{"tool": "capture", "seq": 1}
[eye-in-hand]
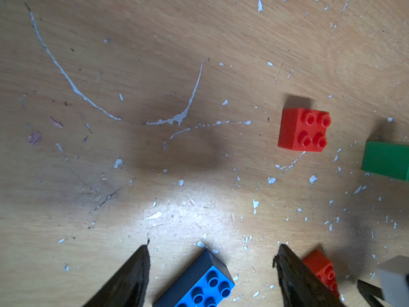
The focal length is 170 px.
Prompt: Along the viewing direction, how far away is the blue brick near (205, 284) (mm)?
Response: Its depth is about 137 millimetres.

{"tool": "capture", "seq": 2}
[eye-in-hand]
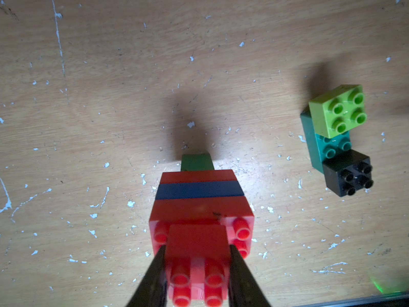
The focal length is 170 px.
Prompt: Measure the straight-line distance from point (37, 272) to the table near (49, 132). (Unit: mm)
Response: It comes to 206 millimetres.

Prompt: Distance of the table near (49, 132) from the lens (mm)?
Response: 167 millimetres.

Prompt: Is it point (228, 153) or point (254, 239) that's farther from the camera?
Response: I'd go with point (254, 239).

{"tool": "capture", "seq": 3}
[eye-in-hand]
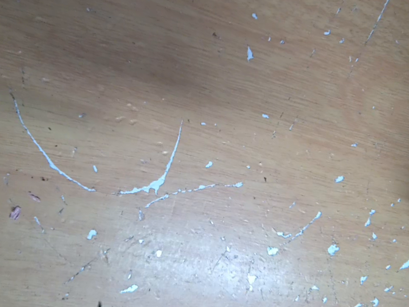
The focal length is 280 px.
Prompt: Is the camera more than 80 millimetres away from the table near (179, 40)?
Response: Yep

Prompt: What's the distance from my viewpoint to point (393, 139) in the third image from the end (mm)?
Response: It's about 200 millimetres away.

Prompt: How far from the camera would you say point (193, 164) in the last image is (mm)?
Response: Close to 190 millimetres.

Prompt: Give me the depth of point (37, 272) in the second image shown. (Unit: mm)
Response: I'd estimate 229 millimetres.

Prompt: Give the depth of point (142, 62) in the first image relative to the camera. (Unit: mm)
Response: It's 115 millimetres away.

